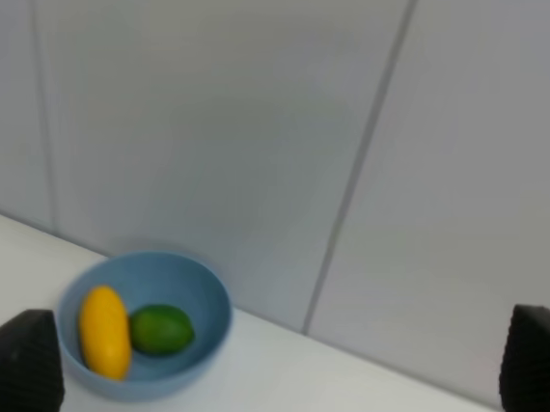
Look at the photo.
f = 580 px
Question: Locate the bowl and estimate the distance from the camera (inches). It may not be in the frame, in which case answer "missing".
Answer: (172, 280), 29 in

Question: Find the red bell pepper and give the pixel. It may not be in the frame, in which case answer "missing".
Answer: missing

